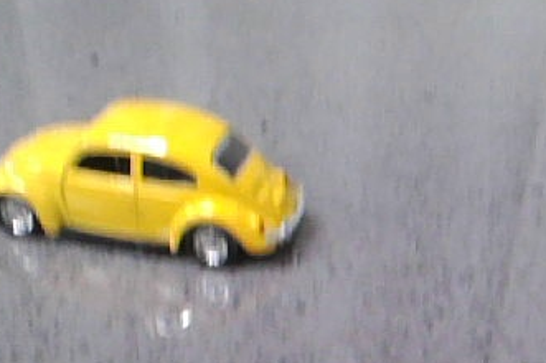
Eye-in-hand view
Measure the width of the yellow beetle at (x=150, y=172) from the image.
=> 0.051 meters
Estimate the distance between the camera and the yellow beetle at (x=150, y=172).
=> 0.263 meters
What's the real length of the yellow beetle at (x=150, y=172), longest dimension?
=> 0.105 meters
